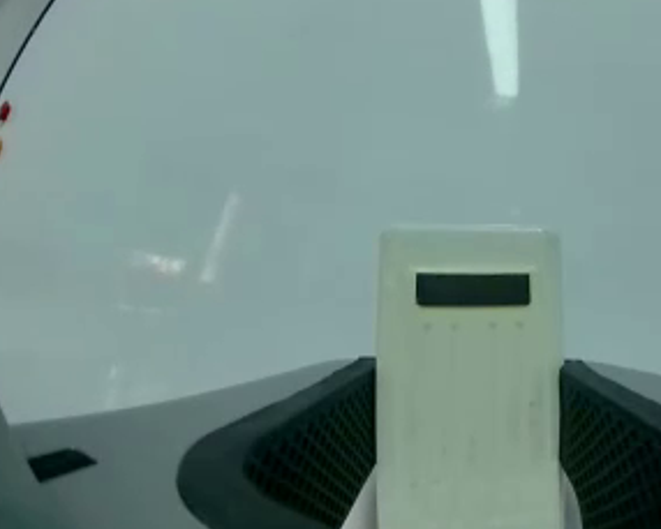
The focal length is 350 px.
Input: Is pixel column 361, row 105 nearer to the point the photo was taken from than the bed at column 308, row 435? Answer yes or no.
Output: I can't see the bed here.
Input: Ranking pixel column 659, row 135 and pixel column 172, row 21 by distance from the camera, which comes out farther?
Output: The farther one is pixel column 172, row 21.
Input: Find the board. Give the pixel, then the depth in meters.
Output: column 509, row 107, 0.133 metres
